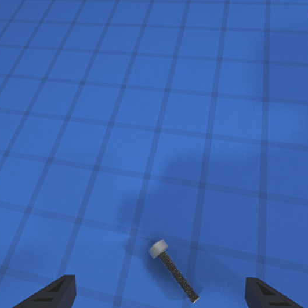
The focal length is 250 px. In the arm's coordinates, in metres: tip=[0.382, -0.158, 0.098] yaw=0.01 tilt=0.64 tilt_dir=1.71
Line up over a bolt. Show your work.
Bolt: pixel (163, 255)
Where the gripper would land if lowered vertically: (169, 281)
Gap right in the image ≈ -0.003 m
Gap up in the image ≈ 0.014 m
Image right, in the arm's axes = (cos(yaw), sin(yaw)) = (cos(0.01), sin(0.01)) = (1.000, 0.010)
Image up, in the arm's axes = (-sin(yaw), cos(yaw)) = (-0.010, 1.000)
Move = gap right × image right + gap up × image up = -0.003 × (1.000, 0.010) + 0.014 × (-0.010, 1.000) = (-0.003, 0.014) m
Target = tip + move = (0.382, -0.158) + (-0.003, 0.014) = (0.379, -0.144) m
Length of the move = √((-0.003)² + 0.014²) = 0.014 m
Lined up to begin with (within 0.02 m)? 0.014 < 0.02, so yes
